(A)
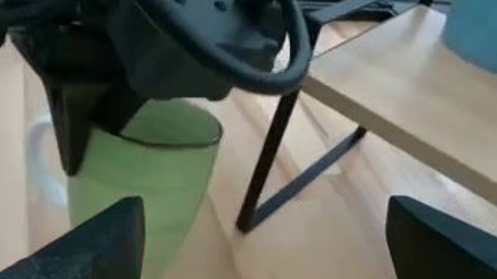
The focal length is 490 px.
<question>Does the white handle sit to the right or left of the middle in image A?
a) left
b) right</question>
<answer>a)</answer>
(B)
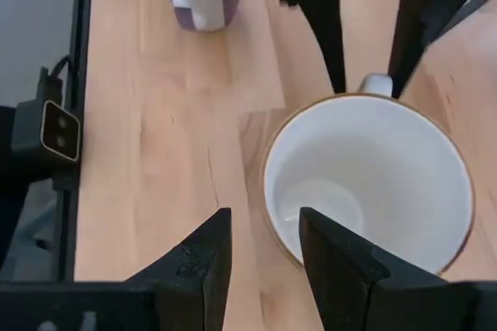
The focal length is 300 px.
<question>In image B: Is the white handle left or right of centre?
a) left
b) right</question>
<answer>b)</answer>
